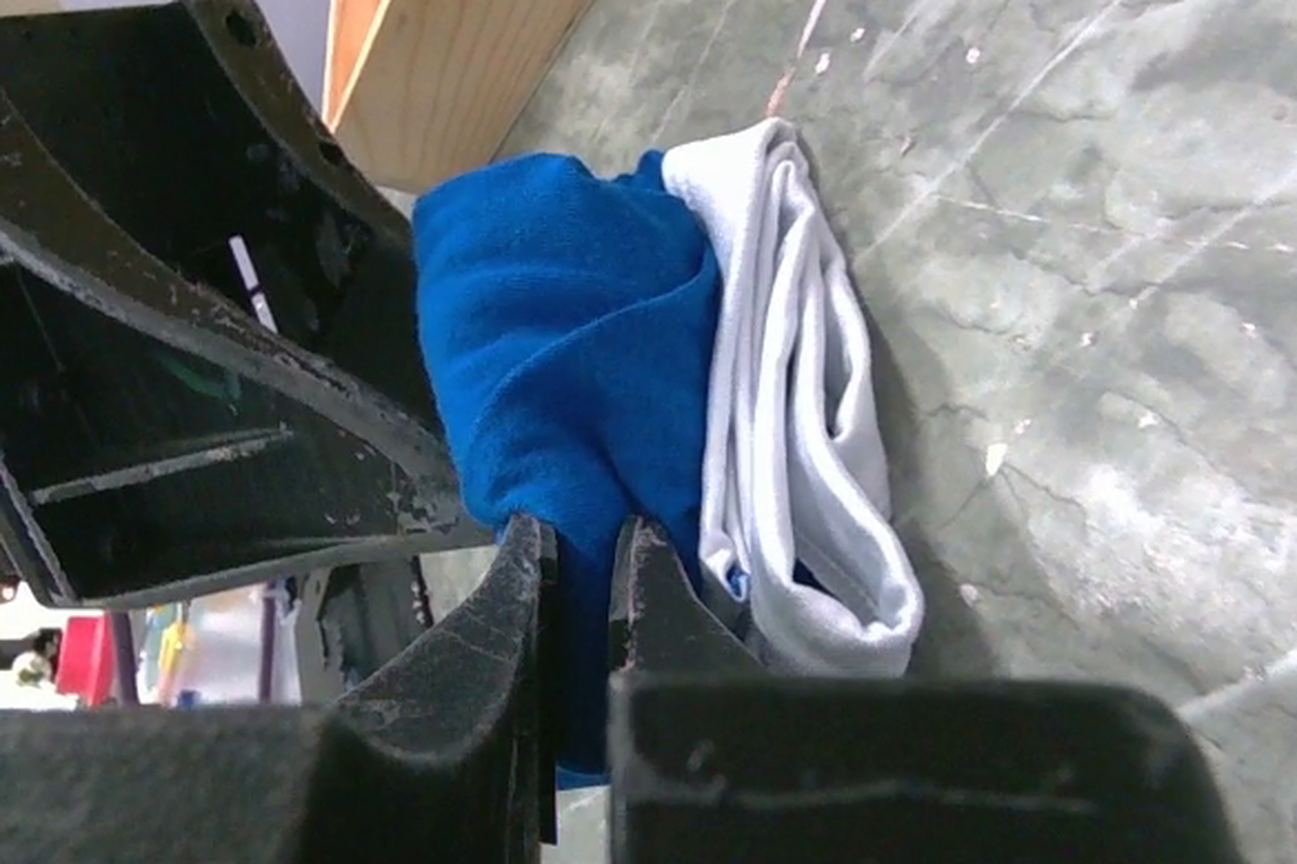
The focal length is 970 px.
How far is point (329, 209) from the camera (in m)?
0.201
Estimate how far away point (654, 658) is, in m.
0.088
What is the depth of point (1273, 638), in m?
0.092
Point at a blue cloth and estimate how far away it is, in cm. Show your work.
Position in the image: (567, 254)
Edges: (459, 469), (700, 458)
Apparent size = sqrt((700 - 459)**2 + (469 - 458)**2) = 241 px
Real size ~ 3.5 cm
Distance from the camera = focal length * real size / apparent size = 970 * 3.5 / 241 = 14.1 cm
